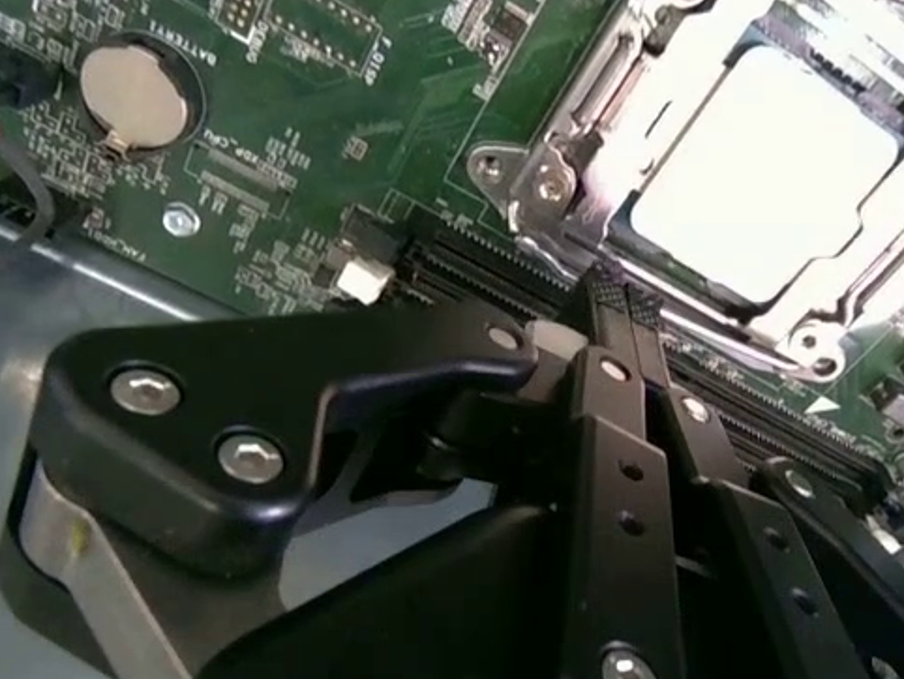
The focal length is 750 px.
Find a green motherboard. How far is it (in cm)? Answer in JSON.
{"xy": [331, 36], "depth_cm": 14.1}
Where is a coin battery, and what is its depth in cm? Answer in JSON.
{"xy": [134, 92], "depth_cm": 14.2}
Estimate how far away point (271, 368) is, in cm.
8.4
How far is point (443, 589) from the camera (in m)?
0.072
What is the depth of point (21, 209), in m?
0.154
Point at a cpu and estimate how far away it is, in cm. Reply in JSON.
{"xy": [764, 177], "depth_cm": 14.7}
